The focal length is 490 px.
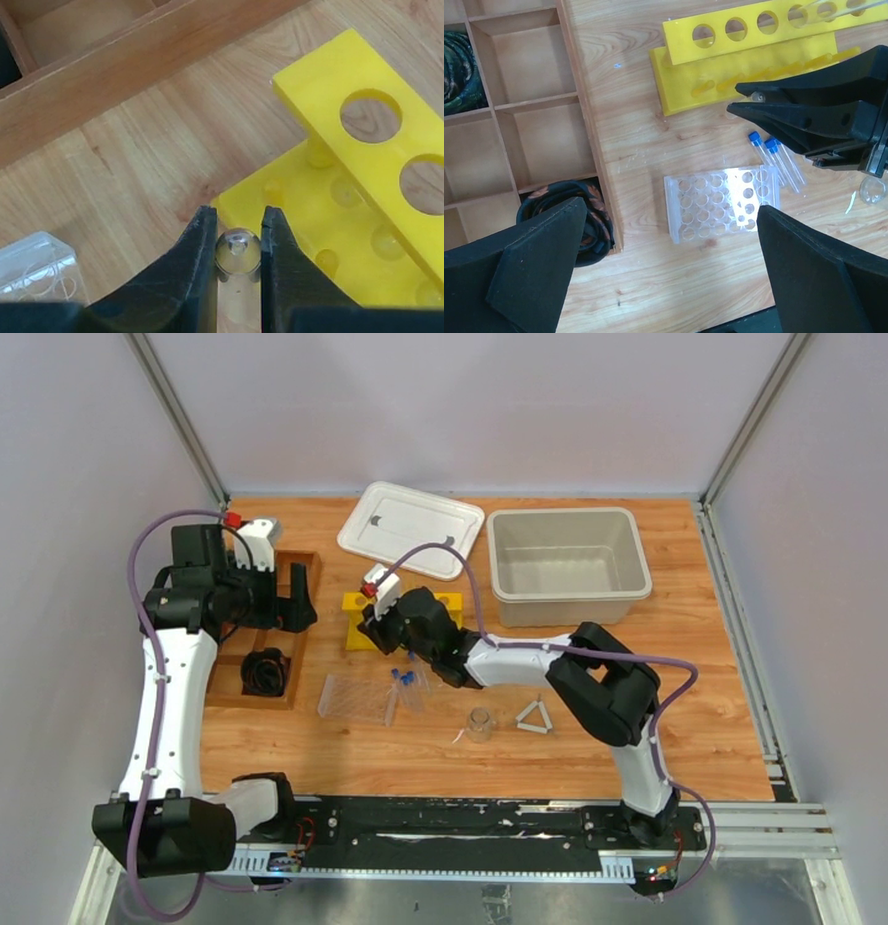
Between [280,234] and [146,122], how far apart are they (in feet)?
0.595

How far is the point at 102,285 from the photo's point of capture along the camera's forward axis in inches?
9.91

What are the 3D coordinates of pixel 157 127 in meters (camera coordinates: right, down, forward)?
(-0.035, -0.022, 0.283)

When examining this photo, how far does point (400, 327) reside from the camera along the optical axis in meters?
0.032

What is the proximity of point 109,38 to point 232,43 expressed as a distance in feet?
0.261

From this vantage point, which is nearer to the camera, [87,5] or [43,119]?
[43,119]

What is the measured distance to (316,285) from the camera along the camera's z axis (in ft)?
0.284

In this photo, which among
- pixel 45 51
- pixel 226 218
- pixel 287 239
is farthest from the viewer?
pixel 45 51

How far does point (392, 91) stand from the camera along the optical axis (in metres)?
0.173

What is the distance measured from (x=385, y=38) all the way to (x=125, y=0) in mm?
165

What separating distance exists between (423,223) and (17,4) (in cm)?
27.0

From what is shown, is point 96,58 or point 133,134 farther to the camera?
point 133,134

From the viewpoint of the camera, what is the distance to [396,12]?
11.59 inches

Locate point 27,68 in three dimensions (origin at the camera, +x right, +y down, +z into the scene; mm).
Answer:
(-97, -49, 254)

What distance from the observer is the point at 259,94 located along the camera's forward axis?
283 millimetres

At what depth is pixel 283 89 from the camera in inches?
7.01

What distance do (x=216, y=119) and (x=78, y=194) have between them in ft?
0.278

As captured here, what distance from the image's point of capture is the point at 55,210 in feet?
0.888

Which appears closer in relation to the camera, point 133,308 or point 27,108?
point 133,308

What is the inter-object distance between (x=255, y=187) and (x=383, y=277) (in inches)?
2.93

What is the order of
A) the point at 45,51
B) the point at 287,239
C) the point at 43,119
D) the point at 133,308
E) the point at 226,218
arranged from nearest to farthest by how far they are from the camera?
1. the point at 133,308
2. the point at 287,239
3. the point at 226,218
4. the point at 43,119
5. the point at 45,51

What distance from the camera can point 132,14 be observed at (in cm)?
31.4

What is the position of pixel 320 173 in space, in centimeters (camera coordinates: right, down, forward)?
(5.0, 0.4, 24.4)
